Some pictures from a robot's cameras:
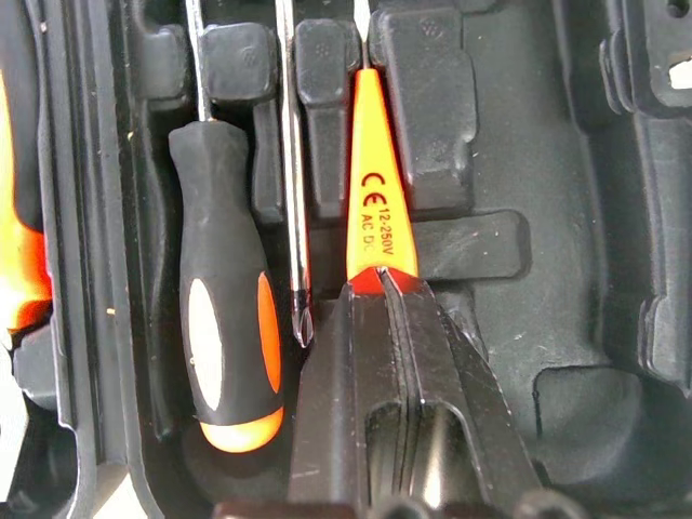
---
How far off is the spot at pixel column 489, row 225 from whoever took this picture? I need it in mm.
Looks like 116mm.

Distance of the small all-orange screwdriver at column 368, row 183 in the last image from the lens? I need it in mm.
Approximately 103mm.

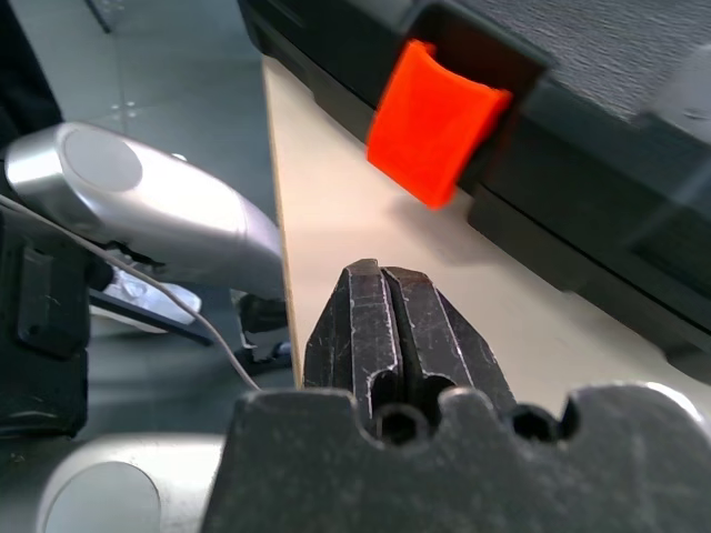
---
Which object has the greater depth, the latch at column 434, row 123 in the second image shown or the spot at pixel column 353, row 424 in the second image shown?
Probably the latch at column 434, row 123 in the second image shown.

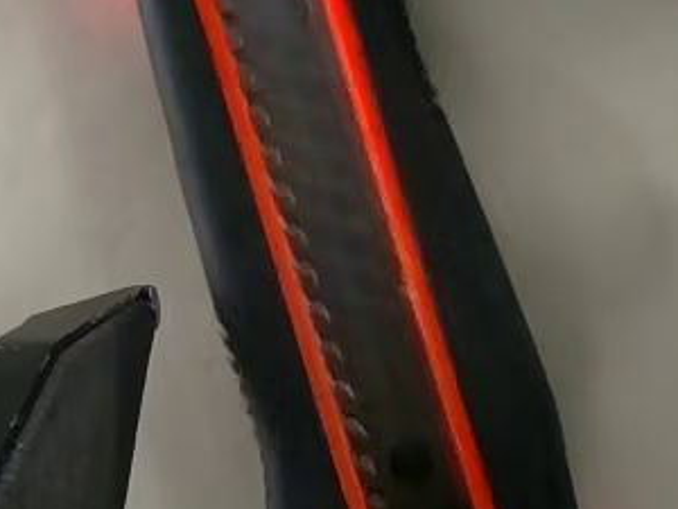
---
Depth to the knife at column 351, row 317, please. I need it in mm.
About 102mm from the camera.

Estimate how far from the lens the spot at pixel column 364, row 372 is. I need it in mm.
About 102mm from the camera.

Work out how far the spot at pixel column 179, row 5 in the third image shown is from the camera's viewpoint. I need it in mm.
It's about 104mm away.

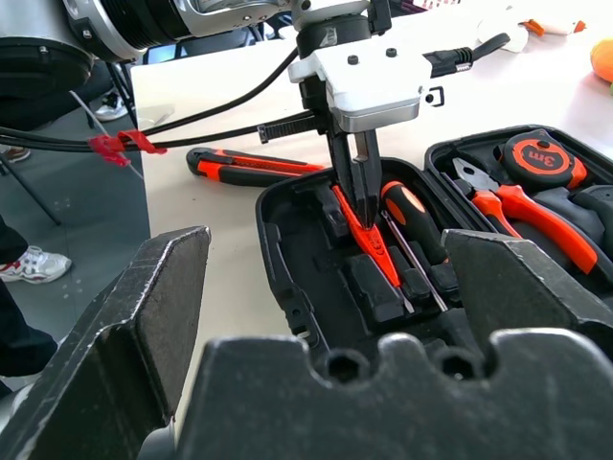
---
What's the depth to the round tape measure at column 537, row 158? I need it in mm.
It's roughly 310mm from the lens.

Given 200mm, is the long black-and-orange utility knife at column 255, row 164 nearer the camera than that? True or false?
False.

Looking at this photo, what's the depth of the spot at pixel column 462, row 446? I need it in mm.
41mm from the camera.

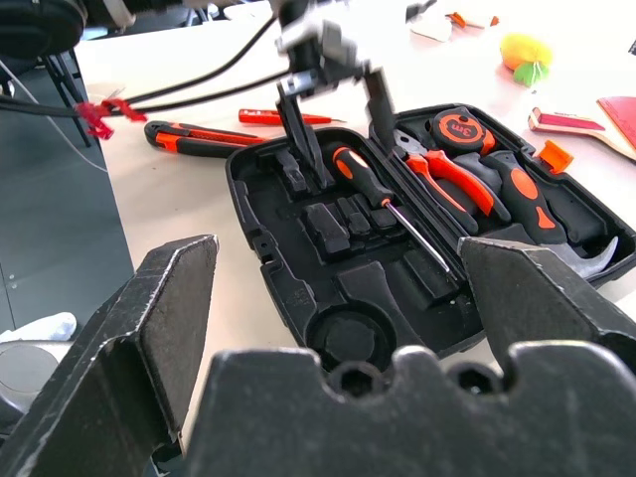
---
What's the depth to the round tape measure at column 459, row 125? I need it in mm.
The depth is 400mm.

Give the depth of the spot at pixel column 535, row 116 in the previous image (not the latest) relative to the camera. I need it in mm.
Estimated at 391mm.

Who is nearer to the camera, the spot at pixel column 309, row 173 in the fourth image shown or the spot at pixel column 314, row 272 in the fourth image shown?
The spot at pixel column 314, row 272 in the fourth image shown is nearer.

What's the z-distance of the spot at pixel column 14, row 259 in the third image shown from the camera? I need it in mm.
I'd estimate 110mm.

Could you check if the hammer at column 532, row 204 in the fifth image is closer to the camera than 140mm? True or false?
False.

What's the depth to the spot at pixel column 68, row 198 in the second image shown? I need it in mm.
Close to 309mm.

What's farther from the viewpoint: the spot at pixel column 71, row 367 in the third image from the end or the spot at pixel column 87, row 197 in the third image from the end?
The spot at pixel column 87, row 197 in the third image from the end.

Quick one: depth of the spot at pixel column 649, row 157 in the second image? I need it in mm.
The spot at pixel column 649, row 157 in the second image sits about 101mm away.

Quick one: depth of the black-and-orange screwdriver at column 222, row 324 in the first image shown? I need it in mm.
Depth: 101mm.

